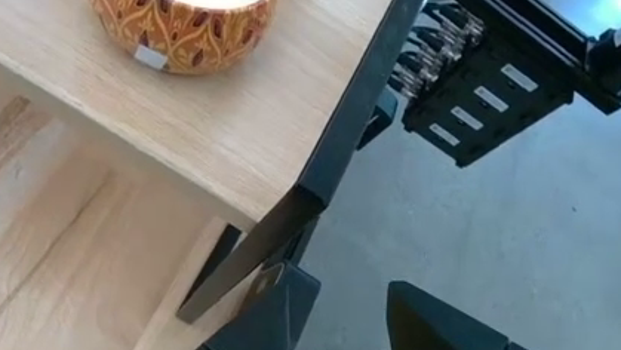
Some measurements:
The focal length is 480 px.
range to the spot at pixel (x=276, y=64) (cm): 19.4
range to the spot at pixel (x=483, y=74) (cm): 59.7
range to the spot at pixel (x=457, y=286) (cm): 148.8
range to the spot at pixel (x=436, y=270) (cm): 148.5
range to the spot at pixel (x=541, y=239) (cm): 175.4
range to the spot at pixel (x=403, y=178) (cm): 160.0
